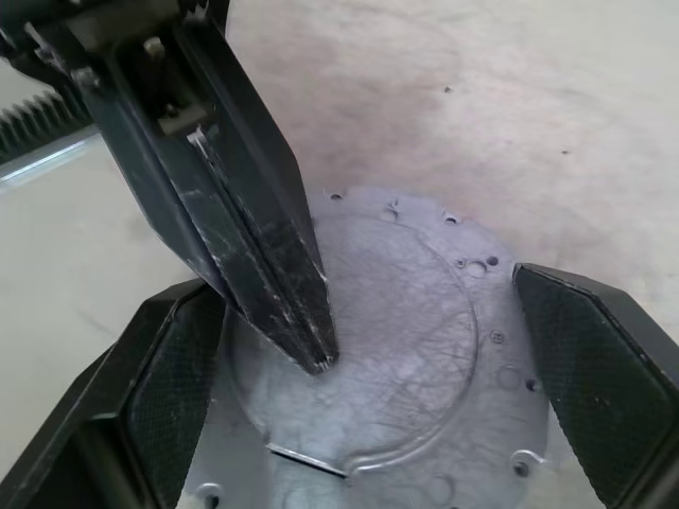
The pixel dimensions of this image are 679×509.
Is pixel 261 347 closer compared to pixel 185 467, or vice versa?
pixel 185 467

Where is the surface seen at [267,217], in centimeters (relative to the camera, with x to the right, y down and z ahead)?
(-1.4, -0.7, 8.5)

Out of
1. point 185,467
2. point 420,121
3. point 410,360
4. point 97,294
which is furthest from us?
point 420,121

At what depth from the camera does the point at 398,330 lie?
0.093 metres

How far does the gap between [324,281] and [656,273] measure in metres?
0.103

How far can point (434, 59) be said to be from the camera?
0.601 feet

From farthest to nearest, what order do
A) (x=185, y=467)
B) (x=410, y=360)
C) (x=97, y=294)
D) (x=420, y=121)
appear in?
(x=420, y=121) > (x=97, y=294) > (x=410, y=360) > (x=185, y=467)

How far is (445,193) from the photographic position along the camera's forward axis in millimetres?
143

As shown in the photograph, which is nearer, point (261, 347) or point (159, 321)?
point (159, 321)

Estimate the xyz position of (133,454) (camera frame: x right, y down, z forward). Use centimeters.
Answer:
(-2.8, 2.8, 5.7)

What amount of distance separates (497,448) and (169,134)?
0.299 ft

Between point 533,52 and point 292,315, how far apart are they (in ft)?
0.552

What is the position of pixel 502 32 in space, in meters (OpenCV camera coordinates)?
(0.077, -0.103, 0.191)

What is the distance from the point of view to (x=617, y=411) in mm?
64

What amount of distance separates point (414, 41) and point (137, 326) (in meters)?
0.179

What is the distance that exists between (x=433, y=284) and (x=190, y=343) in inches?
2.21

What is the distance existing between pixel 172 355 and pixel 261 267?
26 millimetres

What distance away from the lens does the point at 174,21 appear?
0.084 metres

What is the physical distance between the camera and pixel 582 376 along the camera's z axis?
71mm

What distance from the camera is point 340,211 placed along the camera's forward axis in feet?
0.363

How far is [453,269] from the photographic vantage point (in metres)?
0.101

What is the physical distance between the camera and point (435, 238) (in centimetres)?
10.6

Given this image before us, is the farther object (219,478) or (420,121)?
(420,121)
